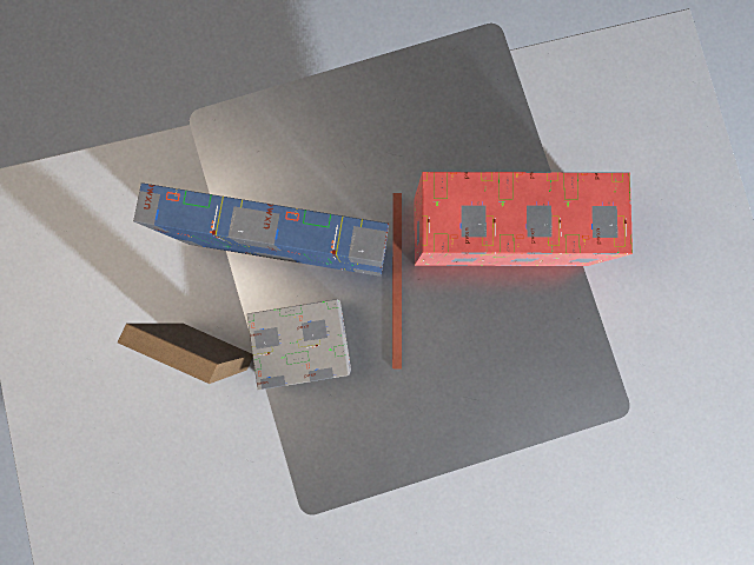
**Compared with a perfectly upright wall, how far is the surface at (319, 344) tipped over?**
90°

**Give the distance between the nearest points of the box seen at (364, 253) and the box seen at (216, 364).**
98 mm

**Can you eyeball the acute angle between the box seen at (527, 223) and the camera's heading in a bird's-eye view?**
90°

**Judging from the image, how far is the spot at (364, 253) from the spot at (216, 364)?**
177 mm

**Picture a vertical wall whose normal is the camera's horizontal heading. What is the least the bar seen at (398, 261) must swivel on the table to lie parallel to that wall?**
90°

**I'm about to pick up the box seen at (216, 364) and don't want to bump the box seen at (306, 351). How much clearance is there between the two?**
12 mm

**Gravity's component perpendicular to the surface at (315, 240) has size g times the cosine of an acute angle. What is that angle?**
0°

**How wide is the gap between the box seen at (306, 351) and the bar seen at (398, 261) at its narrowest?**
51 mm

